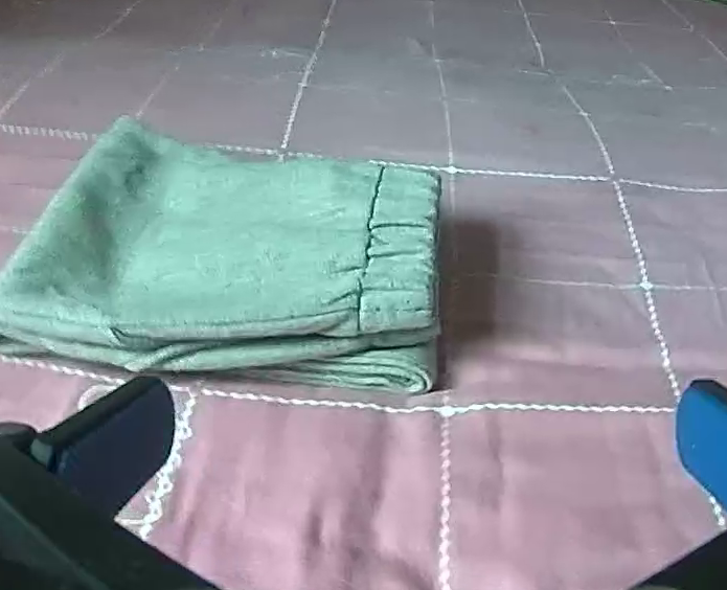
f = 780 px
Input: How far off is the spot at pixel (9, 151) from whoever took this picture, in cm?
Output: 72.4 centimeters
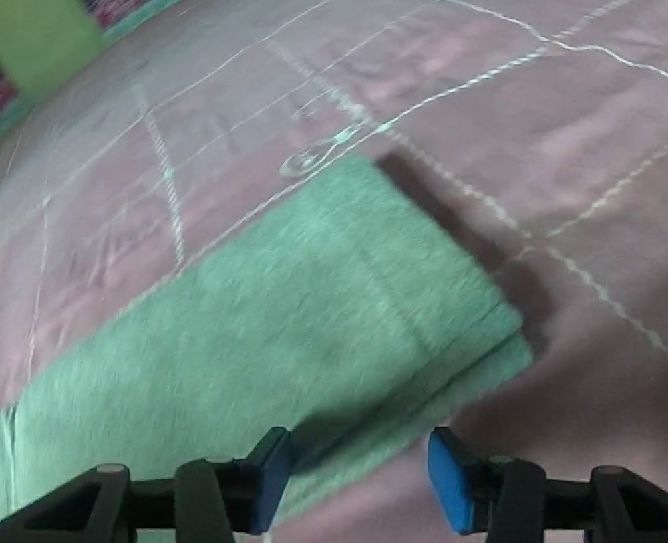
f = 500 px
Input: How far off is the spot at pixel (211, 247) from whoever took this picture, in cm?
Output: 30.2 centimeters
